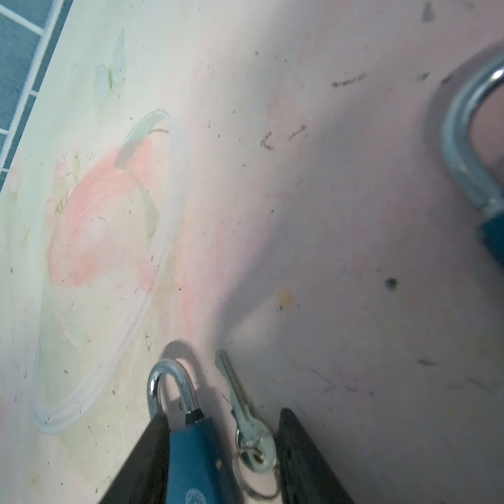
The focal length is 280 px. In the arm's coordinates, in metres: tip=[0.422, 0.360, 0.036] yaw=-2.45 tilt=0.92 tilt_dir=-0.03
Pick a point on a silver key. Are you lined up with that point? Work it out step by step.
Silver key: pixel (236, 399)
Where the gripper would land if lowered straight down: (245, 412)
Offset right in the image ≈ -0.005 m
Offset up in the image ≈ 0.003 m
Image right, in the arm's axes = (cos(yaw), sin(yaw)) = (cos(-2.45), sin(-2.45)) = (-0.770, -0.638)
Image up, in the arm's axes = (-sin(yaw), cos(yaw)) = (0.638, -0.770)
Move = offset right × image right + offset up × image up = -0.005 × (-0.770, -0.638) + 0.003 × (0.638, -0.770) = (0.006, 0.001) m
Target = tip + move = (0.422, 0.360) + (0.006, 0.001) = (0.428, 0.361) m
Length of the move = √(0.006² + 0.001²) = 0.006 m
Lined up (within 0.02 m)? 0.006 < 0.02, so yes
